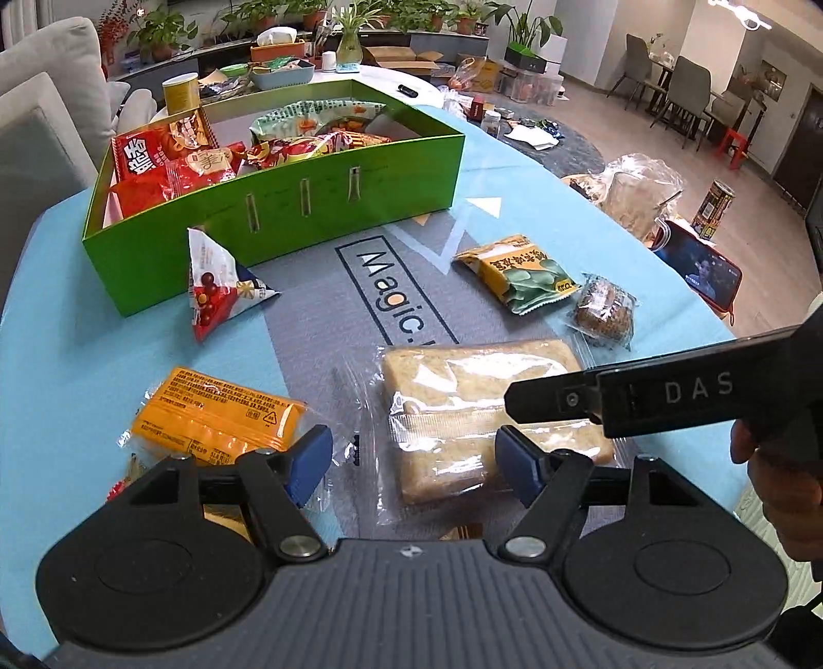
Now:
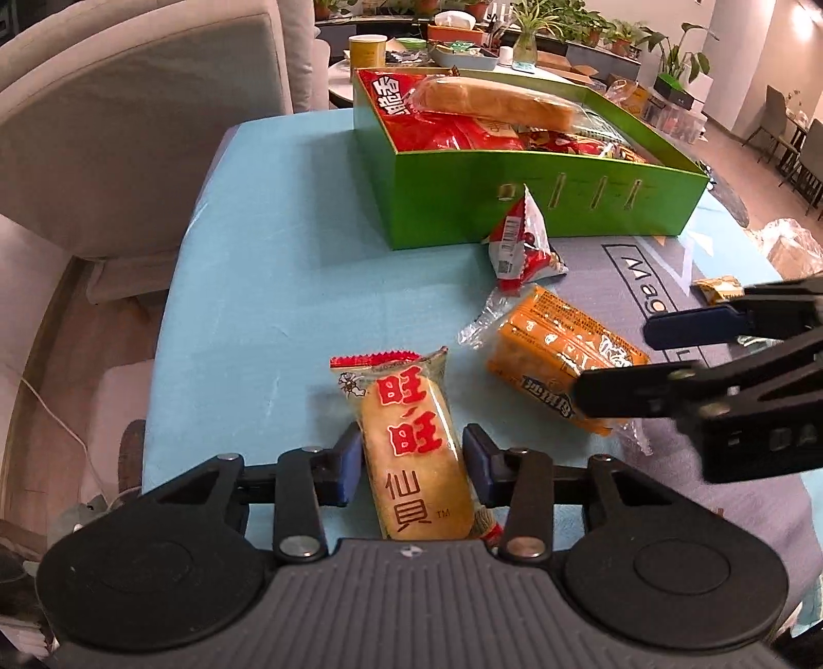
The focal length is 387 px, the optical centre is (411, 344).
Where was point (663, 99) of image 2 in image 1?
[515, 67]
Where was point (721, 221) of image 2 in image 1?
[522, 176]
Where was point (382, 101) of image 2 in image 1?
[132, 164]
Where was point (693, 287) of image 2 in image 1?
[455, 262]
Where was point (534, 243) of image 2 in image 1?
[214, 281]
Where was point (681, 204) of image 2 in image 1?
[435, 174]
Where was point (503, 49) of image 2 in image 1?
[326, 55]
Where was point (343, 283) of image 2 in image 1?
[88, 360]
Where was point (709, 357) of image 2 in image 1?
[467, 340]
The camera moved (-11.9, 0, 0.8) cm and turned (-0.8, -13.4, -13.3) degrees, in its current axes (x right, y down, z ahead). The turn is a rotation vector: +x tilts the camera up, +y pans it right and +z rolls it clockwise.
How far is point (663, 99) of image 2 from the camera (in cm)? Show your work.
Same point in image 1: (515, 67)
Lens distortion: too large to triangulate
Depth ≈ 177.7 cm
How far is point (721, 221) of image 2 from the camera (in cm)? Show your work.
Same point in image 1: (522, 176)
Lens distortion: too large to triangulate
Depth ≈ 32.8 cm
